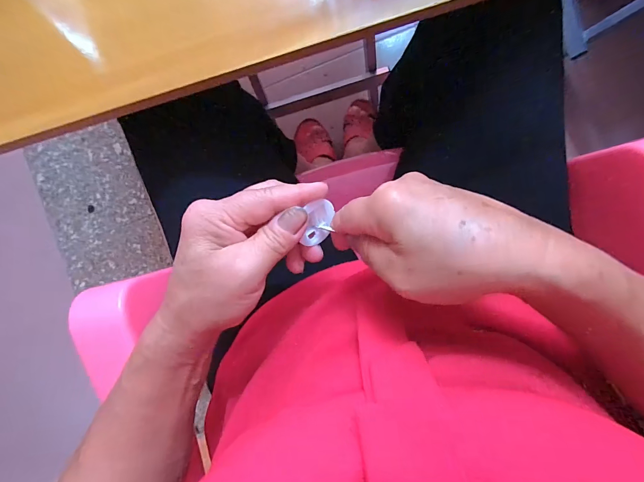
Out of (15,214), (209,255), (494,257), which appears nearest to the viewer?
(494,257)

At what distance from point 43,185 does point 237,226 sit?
0.844 m

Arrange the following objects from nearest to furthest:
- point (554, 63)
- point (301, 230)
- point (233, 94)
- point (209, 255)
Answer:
point (209, 255) → point (301, 230) → point (554, 63) → point (233, 94)

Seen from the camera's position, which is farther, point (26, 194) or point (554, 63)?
point (26, 194)

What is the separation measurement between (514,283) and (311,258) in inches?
4.95

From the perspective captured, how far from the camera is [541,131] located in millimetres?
330

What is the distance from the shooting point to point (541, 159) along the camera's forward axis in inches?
13.17

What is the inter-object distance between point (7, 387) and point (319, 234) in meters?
1.282

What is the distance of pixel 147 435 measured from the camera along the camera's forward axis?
0.709ft

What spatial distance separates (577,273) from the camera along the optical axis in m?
0.155

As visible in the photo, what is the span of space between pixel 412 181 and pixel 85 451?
0.863 ft

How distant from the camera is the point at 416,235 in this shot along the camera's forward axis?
16.6 centimetres

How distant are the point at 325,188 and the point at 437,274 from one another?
0.092m

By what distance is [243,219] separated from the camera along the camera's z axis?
199mm

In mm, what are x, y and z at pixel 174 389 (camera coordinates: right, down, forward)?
(-94, 95, 216)

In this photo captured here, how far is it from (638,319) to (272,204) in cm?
19.6

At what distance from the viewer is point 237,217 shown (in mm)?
197

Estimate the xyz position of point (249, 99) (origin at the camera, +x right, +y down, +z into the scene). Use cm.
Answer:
(-9.6, -18.7, 44.8)

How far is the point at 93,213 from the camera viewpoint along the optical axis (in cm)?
78.6

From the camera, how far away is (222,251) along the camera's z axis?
18.9 cm

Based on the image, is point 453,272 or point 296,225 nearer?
point 453,272

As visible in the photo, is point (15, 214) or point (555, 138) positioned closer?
point (555, 138)

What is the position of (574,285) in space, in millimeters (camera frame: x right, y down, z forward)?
(116, 20, 155)
